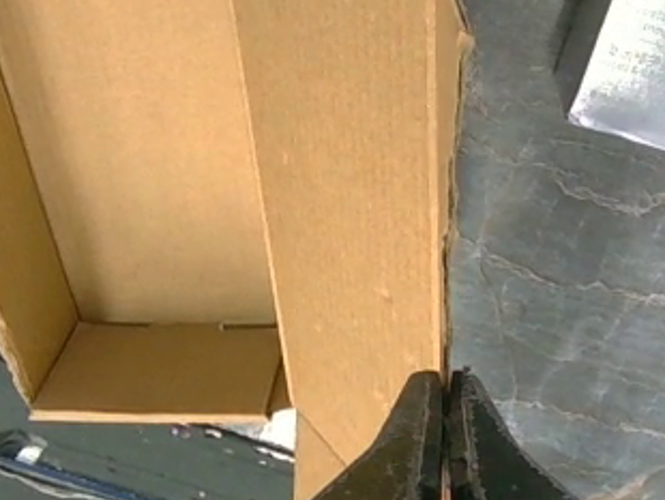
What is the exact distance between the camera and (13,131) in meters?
0.304

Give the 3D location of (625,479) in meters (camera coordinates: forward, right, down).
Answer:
(0.378, 0.138, 0.109)

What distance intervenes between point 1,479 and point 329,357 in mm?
262

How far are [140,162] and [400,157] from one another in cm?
16.1

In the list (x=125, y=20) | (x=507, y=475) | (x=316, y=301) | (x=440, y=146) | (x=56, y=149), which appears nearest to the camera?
(x=507, y=475)

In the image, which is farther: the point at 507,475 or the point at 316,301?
the point at 316,301

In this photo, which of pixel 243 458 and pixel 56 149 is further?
pixel 243 458

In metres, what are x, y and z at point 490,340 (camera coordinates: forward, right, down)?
(0.342, 0.065, 0.037)

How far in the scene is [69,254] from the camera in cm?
33.1

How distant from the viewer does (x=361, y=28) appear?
0.531 ft

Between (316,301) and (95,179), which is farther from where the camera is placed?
(95,179)

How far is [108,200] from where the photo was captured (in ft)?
1.041

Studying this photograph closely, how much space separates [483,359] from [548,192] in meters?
0.084

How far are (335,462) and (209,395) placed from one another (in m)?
0.081

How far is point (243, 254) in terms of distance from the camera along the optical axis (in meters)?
0.325

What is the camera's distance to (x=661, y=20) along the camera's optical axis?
224mm

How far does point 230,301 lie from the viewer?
0.336 metres

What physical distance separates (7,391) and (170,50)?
0.187 meters

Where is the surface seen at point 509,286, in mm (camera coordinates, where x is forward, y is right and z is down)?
(326, 70, 14)

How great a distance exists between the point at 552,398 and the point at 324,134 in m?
0.216

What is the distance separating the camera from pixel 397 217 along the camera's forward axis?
0.581ft

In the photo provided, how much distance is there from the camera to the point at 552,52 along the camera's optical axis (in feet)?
0.895

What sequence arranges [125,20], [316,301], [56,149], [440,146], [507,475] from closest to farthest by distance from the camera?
[507,475] < [440,146] < [316,301] < [125,20] < [56,149]
